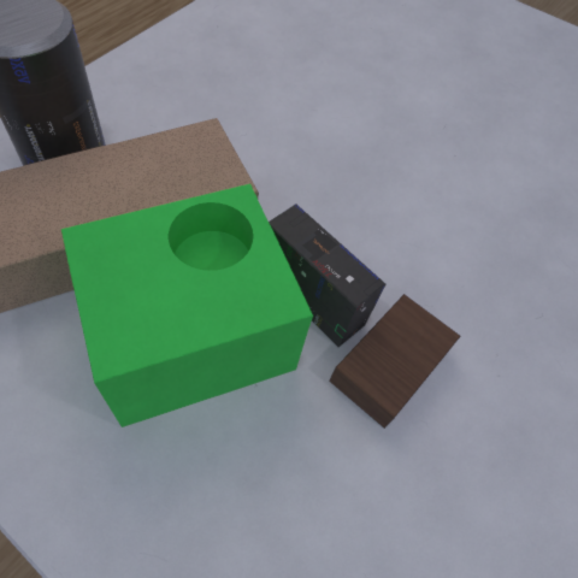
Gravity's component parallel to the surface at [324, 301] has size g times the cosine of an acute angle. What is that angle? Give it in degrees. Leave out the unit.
0
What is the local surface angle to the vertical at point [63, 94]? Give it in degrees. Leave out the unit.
0
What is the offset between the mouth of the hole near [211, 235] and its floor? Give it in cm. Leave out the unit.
3
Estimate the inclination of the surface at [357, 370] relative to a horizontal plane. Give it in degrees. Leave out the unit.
0
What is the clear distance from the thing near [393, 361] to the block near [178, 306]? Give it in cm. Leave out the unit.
2
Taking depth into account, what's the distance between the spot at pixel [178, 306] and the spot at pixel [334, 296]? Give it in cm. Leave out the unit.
10
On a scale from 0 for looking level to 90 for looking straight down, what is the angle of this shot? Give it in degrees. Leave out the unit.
58
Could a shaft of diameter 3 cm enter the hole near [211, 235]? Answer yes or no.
Yes
